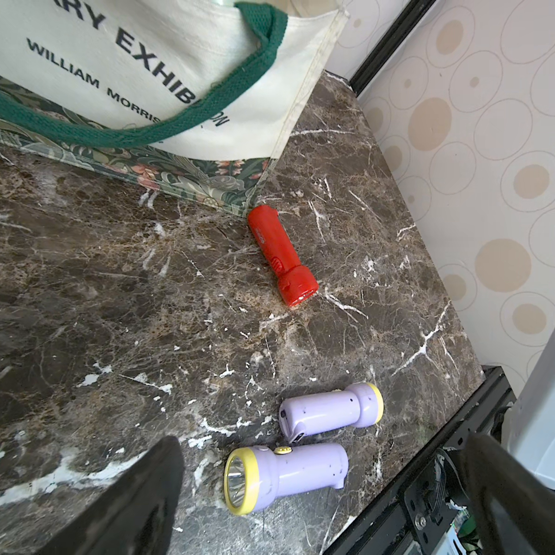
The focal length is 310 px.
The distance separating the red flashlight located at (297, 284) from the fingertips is 27.3 centimeters.
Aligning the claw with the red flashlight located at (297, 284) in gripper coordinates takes 2.9 centimeters to the left and 8.3 centimeters down.
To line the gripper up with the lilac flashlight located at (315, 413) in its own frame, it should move 0.7 centimeters to the left and 17.0 centimeters down.
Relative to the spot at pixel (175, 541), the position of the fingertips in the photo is higher.
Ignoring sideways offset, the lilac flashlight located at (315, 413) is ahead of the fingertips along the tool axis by 16.1 centimeters.
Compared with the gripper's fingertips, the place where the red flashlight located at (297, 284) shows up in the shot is higher.
